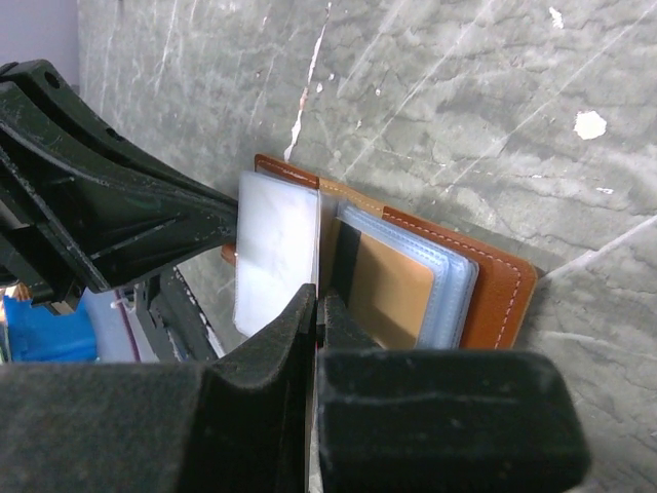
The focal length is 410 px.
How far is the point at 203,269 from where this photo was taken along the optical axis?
0.302m

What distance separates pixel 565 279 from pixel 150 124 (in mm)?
353

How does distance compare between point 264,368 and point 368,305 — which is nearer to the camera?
point 264,368

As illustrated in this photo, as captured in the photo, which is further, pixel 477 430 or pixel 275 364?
pixel 275 364

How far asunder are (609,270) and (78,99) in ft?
0.741

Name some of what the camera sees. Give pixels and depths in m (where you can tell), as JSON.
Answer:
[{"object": "brown card holder", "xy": [498, 289], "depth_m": 0.109}, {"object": "clear pocket leaf", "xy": [275, 258]}, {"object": "orange credit card", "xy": [389, 291], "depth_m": 0.135}]

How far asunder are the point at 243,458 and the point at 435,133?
0.118 metres

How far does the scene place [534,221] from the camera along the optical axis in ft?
0.378

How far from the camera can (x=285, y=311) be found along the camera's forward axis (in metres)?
0.115

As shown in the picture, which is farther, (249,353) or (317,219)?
(317,219)

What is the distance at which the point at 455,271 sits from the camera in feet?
0.369

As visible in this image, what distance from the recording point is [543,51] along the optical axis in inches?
4.26

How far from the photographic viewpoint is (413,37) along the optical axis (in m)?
0.139

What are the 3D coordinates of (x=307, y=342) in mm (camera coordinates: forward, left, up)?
(91, 6, -22)

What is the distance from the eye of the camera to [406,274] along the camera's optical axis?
128mm

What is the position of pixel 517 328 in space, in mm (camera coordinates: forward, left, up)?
(111, -50, -23)

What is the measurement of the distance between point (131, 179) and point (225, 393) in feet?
0.558

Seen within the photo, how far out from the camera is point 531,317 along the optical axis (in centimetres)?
11.9
